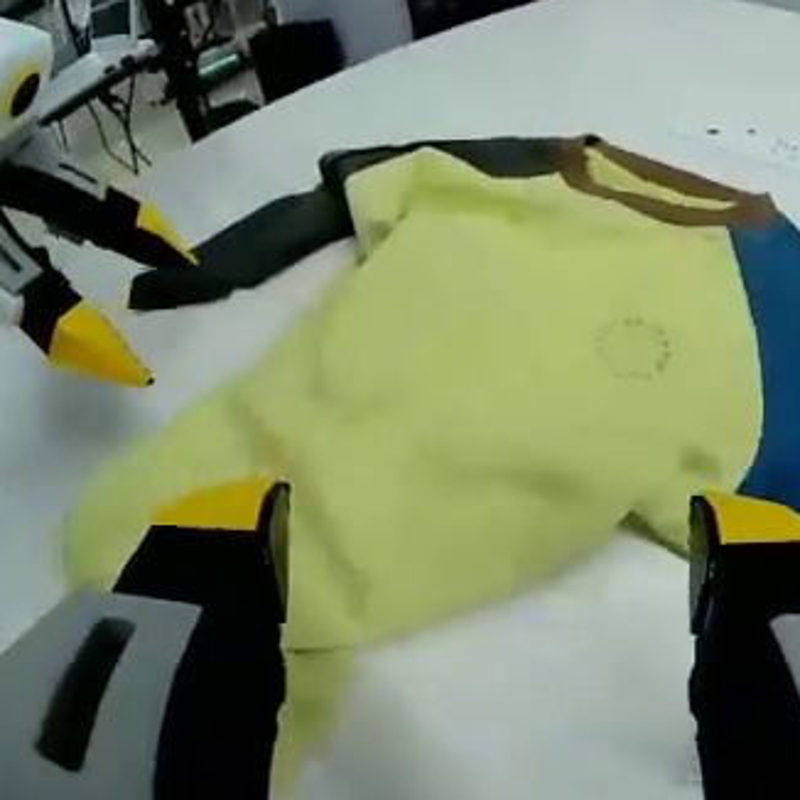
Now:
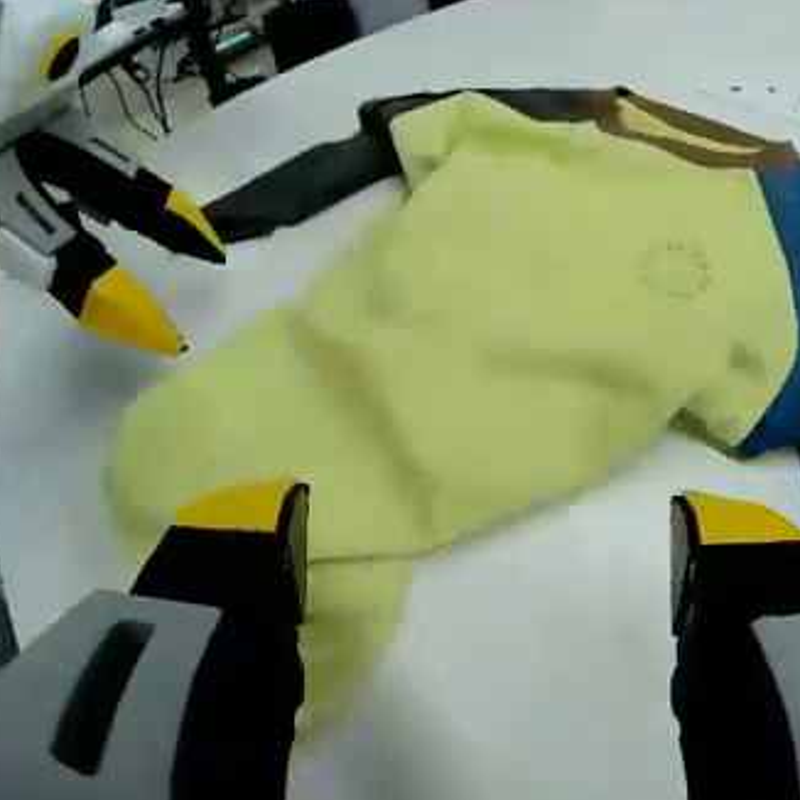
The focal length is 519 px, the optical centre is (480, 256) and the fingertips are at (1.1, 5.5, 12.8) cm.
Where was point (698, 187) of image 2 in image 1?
[664, 248]
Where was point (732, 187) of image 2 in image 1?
[702, 248]
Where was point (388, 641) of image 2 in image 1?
[329, 725]
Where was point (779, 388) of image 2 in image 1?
[739, 482]
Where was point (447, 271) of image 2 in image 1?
[396, 348]
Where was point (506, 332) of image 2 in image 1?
[452, 417]
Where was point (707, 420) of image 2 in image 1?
[656, 524]
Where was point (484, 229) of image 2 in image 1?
[434, 304]
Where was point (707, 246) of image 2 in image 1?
[670, 319]
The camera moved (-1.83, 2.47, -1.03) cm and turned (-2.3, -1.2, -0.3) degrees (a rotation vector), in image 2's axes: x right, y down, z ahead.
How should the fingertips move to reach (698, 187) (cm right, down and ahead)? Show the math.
Match in image 1: (664, 248)
Lens distortion: too large to triangulate
Depth by eye ≈ 27.1 cm
Right of the camera ≈ 12.2 cm
Down from the camera ≈ -3.9 cm
From the fingertips = (right, down, depth) - fingertips = (12.2, -3.9, 27.1) - (1.1, 5.5, 12.8) = (11.1, -9.4, 14.3) cm
Between the fingers? no
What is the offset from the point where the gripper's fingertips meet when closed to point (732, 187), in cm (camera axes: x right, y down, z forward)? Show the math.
Match in image 1: (702, 248)
Lens distortion: too large to triangulate
Depth by eye ≈ 26.6 cm
Right of the camera ≈ 14.2 cm
Down from the camera ≈ -3.9 cm
From the fingertips = (right, down, depth) - fingertips = (14.2, -3.9, 26.6) - (1.1, 5.5, 12.8) = (13.1, -9.4, 13.8) cm
Between the fingers? no
